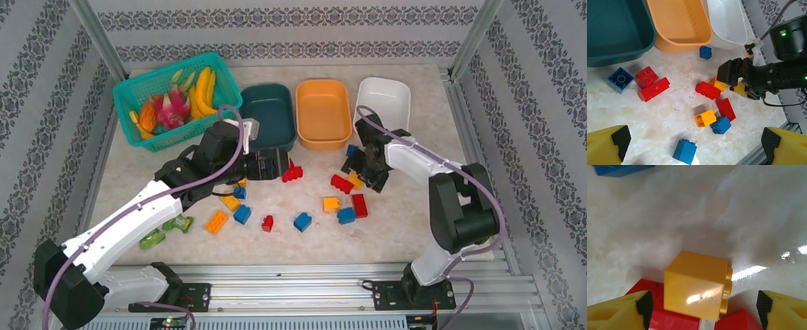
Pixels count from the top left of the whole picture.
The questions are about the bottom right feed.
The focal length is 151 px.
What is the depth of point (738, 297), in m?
0.127
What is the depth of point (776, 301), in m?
0.074
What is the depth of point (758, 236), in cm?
10.6
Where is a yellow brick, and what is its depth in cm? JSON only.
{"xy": [697, 286], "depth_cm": 9.3}
